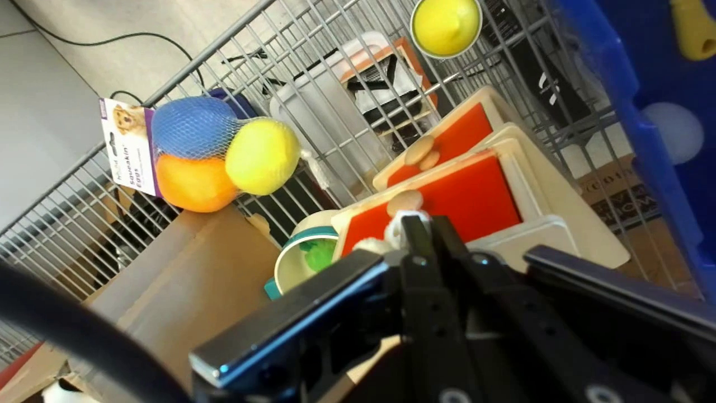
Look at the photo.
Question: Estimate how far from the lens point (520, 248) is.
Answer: 7.5 inches

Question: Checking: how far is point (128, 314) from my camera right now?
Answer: 14.8 inches

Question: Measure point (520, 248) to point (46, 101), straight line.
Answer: 51.3 inches

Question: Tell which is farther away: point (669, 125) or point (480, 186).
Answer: Point (669, 125)

